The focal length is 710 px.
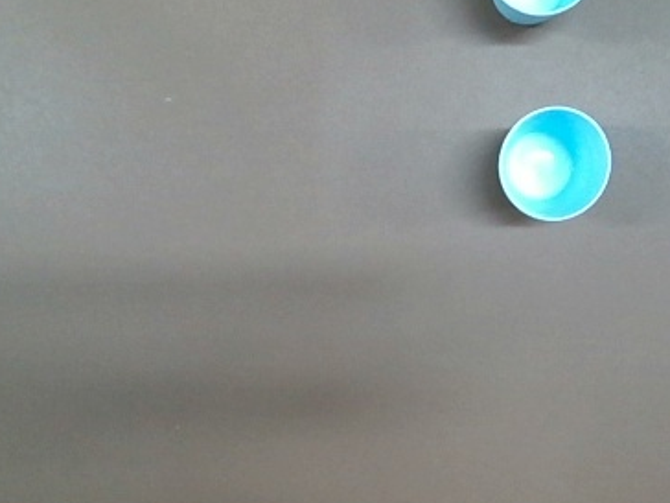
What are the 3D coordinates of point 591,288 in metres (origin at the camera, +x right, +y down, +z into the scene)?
(0.212, 0.030, 0.569)

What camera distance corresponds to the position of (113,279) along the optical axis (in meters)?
0.629

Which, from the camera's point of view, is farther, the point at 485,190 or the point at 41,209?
the point at 41,209

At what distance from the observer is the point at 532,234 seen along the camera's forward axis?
573 mm

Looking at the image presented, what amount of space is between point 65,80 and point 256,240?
199 mm

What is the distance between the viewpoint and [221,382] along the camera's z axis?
2.049ft

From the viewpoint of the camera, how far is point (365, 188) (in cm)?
58.9

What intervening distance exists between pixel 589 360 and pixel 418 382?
146 millimetres

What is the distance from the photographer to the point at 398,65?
576 millimetres

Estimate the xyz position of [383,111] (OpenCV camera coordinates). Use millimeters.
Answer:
(40, -110, 581)

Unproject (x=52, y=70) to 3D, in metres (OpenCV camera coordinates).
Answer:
(-0.226, -0.144, 0.618)

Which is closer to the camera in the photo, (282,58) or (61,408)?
(282,58)

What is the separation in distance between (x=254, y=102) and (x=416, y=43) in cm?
13.7

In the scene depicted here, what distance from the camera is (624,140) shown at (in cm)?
55.5

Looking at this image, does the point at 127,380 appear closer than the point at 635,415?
No

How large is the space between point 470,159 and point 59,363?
1.300 ft

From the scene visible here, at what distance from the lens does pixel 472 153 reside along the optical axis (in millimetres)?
574

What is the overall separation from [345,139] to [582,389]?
0.287m

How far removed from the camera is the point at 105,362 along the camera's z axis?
0.639 m

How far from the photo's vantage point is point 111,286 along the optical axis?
2.067 ft

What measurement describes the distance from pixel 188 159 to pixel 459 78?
22.8 cm
